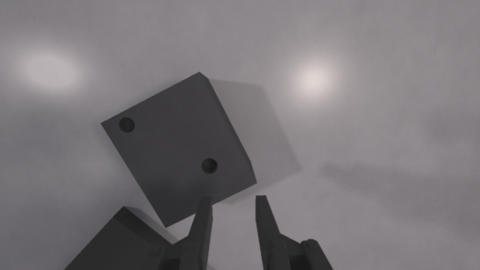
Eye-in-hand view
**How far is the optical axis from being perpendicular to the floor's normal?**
80 deg

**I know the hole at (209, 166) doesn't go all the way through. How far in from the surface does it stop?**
1.8 cm

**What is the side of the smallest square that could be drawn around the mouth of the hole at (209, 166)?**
1.5 cm

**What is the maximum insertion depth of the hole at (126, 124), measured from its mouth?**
1.1 cm

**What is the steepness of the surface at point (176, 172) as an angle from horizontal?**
0 deg

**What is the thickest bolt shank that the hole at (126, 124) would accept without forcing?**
1.4 cm

